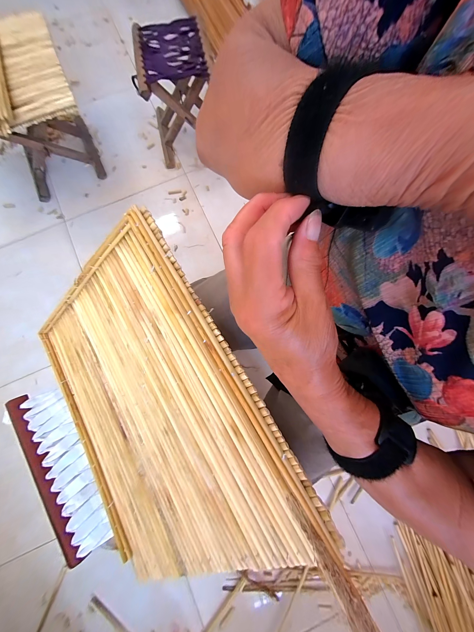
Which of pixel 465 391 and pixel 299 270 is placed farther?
pixel 465 391

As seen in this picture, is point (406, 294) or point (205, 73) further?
point (205, 73)

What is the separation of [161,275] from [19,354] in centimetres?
79.3

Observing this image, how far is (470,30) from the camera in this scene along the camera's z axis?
102 mm

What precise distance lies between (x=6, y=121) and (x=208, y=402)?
86.4cm

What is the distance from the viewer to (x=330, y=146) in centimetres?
10.2

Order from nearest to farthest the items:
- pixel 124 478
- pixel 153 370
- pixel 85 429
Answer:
1. pixel 153 370
2. pixel 124 478
3. pixel 85 429

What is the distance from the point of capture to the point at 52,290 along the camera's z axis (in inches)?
30.54

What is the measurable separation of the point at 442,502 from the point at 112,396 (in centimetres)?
40.8

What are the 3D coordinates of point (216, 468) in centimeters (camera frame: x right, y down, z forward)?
(-2.5, 19.0, 26.9)

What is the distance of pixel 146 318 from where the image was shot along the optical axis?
305mm

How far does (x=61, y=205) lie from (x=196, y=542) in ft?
3.441

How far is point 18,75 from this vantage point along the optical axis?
592mm

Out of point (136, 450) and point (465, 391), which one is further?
point (136, 450)

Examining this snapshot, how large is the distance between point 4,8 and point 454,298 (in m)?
2.137

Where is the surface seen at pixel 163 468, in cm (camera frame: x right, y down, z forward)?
(-10.6, 22.0, 31.3)

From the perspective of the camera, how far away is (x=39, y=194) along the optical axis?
0.781 m

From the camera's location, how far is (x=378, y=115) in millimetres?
89

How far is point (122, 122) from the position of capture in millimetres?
853

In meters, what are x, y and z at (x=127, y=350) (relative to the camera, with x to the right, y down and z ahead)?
(-0.168, 0.053, 0.330)

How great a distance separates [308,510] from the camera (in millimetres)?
216

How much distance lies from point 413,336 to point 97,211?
3.264 feet

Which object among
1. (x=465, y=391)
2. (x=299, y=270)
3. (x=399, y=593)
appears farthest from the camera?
(x=399, y=593)
